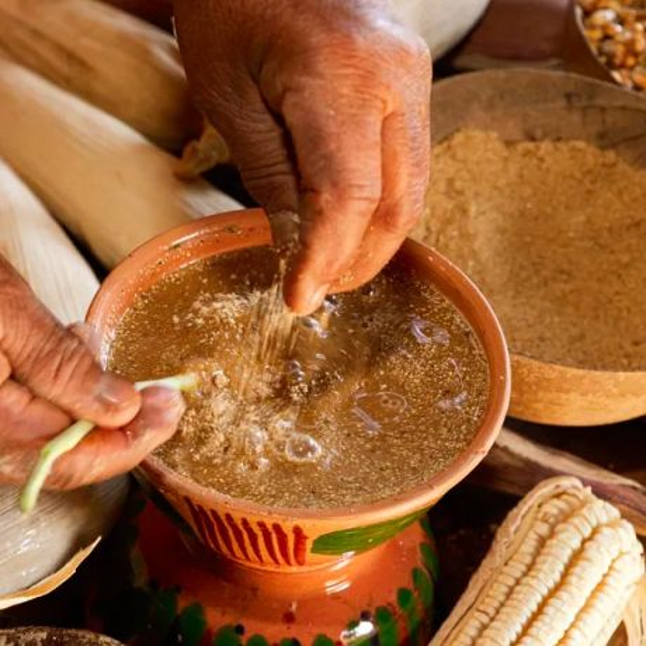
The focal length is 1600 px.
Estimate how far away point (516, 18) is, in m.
0.919
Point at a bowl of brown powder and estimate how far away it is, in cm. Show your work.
Position in the image: (549, 233)
Edges: (510, 70), (597, 422)
Size in pixels = √((597 - 510)² + (422 - 70)²) = 363 px
Physical size ≈ 17.7 cm
Distance from the camera = focal length × physical size / size in pixels = 1600 × 17.7 / 363 = 78.0 cm
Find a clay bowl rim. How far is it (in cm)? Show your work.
Position in the image: (406, 252)
Edges: (107, 277), (495, 437)
Size in pixels = √((495 - 107)² + (437 - 277)²) = 420 px
Physical size ≈ 15.5 cm
Distance from the camera = focal length × physical size / size in pixels = 1600 × 15.5 / 420 = 59.0 cm
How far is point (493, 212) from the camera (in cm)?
78.9
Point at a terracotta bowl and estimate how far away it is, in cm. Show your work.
Position in the image: (298, 525)
Edges: (142, 247), (403, 525)
Size in pixels = √((403 - 142)² + (525 - 247)²) = 381 px
Physical size ≈ 13.8 cm
Distance from the camera = focal length × physical size / size in pixels = 1600 × 13.8 / 381 = 58.0 cm
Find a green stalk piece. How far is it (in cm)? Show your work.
Position in the image: (79, 436)
Edges: (21, 490), (191, 374)
Size in pixels = √((191 - 21)² + (490 - 374)²) = 206 px
Physical size ≈ 6.4 cm
Distance from the camera = focal length × physical size / size in pixels = 1600 × 6.4 / 206 = 49.7 cm
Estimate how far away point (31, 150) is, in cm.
86.0
